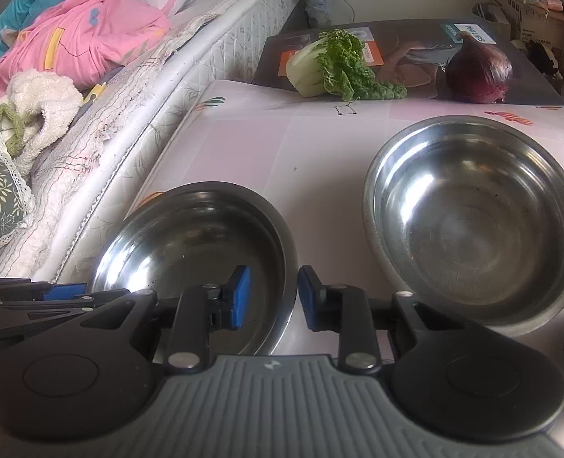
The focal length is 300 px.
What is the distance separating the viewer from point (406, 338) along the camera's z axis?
7.1cm

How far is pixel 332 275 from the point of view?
214mm

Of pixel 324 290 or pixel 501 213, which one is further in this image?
pixel 501 213

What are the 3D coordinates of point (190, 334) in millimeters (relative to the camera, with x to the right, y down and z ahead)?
(-22, 26, 68)

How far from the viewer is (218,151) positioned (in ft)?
1.050

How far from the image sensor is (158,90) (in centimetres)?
43.4

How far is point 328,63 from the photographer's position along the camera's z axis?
343mm

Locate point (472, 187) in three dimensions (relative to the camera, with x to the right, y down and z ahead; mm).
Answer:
(155, -30, 208)

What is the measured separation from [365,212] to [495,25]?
1393 mm

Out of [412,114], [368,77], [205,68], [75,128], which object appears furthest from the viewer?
[205,68]

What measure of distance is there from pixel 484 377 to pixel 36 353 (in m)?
0.097

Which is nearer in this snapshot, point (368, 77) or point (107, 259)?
point (107, 259)

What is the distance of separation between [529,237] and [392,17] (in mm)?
1597

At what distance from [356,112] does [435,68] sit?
0.783 feet

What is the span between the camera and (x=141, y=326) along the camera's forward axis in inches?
2.81

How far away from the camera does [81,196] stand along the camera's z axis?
0.329m

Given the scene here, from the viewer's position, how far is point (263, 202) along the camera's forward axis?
7.43 inches
